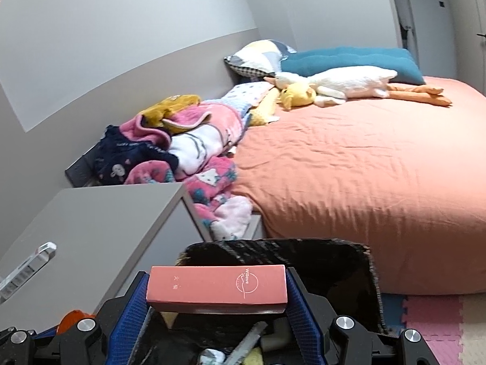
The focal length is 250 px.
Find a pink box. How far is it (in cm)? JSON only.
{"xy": [216, 285], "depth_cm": 10.7}
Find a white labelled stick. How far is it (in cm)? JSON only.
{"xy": [26, 271], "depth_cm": 36.3}
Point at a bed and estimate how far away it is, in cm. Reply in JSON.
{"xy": [397, 182], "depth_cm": 62.9}
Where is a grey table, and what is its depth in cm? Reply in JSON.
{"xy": [102, 231], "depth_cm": 40.0}
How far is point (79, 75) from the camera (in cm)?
66.6
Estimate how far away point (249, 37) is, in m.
1.954
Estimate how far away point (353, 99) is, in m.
1.122
